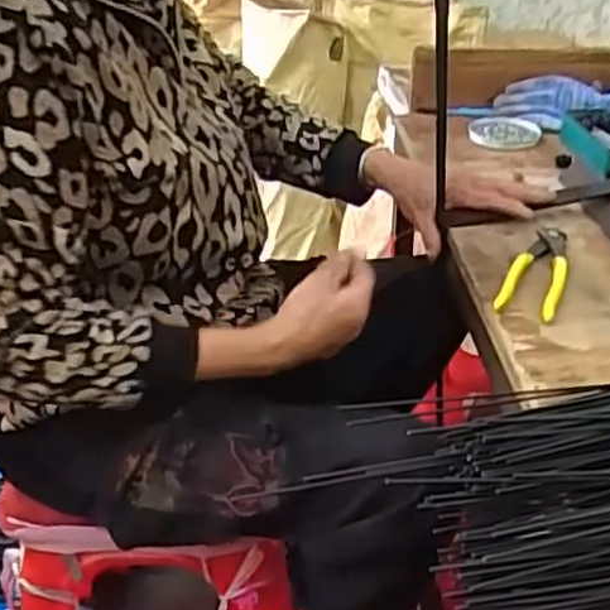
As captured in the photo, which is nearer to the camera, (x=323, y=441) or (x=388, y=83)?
(x=323, y=441)

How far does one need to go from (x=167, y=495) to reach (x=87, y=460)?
8.1 cm

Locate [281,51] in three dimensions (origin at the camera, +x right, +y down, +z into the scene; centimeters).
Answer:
(-5.6, -60.2, 205.6)

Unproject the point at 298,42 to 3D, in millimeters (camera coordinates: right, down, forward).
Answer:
(-13, -602, 1986)

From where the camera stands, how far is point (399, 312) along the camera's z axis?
99.5 centimetres

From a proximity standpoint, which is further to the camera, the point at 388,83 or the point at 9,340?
the point at 388,83

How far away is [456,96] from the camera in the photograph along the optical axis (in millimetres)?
1148

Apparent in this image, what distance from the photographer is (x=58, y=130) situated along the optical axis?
64.9cm

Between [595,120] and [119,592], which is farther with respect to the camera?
[119,592]

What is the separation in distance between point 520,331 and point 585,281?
0.124 m

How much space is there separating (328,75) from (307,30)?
135 mm

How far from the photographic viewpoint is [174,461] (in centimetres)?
74.4

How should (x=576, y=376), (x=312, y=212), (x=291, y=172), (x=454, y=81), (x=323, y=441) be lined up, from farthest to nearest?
(x=312, y=212)
(x=454, y=81)
(x=291, y=172)
(x=323, y=441)
(x=576, y=376)

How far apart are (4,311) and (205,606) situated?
36.13 inches

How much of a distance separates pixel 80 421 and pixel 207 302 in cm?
16.4

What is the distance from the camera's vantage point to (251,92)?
3.239 feet

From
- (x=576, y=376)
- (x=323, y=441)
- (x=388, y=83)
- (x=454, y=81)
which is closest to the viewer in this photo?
(x=576, y=376)

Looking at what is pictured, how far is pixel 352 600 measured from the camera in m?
0.759

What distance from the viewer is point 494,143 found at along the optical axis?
1.060 m

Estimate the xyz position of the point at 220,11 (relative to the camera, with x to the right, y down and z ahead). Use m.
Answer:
(-0.219, -0.755, 2.248)

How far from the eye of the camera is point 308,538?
2.377 feet

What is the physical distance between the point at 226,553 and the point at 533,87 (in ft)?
2.342

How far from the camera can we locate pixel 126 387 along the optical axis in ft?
2.198
